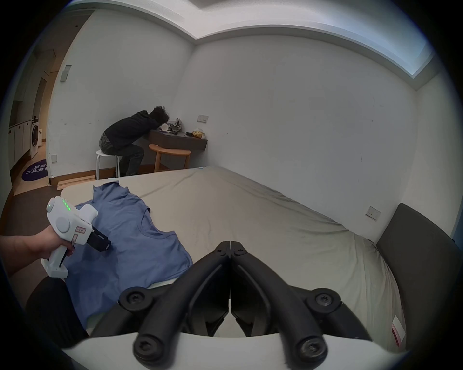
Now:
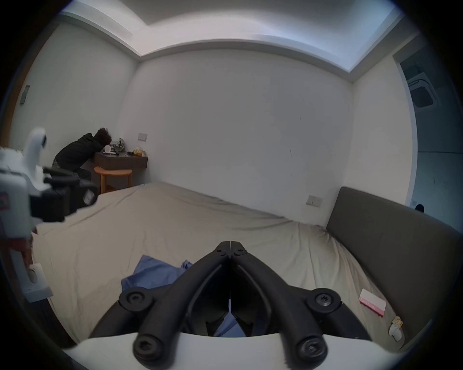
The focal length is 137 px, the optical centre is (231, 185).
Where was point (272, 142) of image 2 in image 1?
[344, 141]
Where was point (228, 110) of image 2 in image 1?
[300, 101]
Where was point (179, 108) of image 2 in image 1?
[245, 92]
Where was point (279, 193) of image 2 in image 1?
[342, 198]
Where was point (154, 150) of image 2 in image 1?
[214, 134]
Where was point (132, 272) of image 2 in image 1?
hidden
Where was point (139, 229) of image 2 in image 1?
[202, 218]
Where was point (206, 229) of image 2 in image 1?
[273, 227]
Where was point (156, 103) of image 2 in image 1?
[218, 86]
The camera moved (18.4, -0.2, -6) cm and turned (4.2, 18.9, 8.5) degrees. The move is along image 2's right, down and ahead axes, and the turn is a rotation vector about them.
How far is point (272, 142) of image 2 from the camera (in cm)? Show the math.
Match in image 1: (344, 141)
Lens distortion: too large to triangulate
Depth by eye ~ 126.2 cm
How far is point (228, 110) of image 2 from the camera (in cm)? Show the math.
Match in image 1: (300, 101)
Lens distortion: too large to triangulate
Depth by eye ~ 128.2 cm
